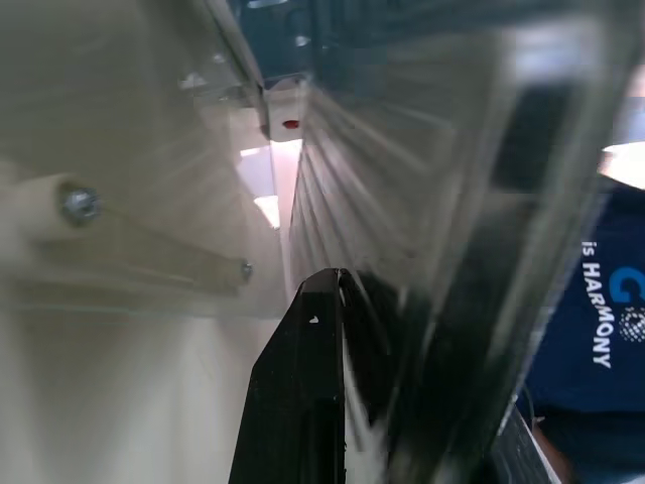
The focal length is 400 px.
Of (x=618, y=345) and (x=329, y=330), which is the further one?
(x=618, y=345)

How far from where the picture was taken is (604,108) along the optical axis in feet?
0.220

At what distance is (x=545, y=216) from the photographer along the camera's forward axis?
0.259 feet

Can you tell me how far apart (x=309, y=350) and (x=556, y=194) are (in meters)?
0.057

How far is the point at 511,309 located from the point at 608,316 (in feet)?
2.260

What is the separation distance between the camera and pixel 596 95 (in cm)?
6.8

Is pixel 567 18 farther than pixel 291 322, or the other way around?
pixel 567 18

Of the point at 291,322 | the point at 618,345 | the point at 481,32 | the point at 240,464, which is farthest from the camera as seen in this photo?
the point at 618,345

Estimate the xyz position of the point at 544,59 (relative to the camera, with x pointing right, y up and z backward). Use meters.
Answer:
(0.060, 0.050, -0.107)

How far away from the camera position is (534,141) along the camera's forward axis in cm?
10.0

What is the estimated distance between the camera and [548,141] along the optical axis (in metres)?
0.080

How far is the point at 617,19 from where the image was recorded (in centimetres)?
6.9

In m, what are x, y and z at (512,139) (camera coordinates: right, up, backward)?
(0.037, 0.021, -0.078)

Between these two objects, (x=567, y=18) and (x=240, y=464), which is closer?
(x=240, y=464)

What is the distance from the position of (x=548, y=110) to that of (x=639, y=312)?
68.3 centimetres

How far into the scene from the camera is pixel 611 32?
0.068 m

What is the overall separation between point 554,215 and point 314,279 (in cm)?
5.1

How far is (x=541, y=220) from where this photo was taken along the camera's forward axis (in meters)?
0.079

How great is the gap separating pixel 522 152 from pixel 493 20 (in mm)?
45

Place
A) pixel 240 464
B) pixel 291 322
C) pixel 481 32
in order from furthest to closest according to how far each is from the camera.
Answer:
pixel 481 32 > pixel 291 322 > pixel 240 464

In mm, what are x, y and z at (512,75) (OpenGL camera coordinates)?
(54, 49, -113)

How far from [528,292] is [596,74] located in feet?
0.194

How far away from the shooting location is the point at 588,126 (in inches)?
2.78
